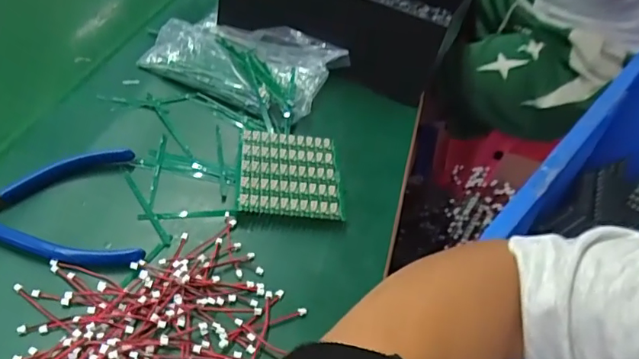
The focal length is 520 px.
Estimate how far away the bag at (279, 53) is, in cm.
50.1
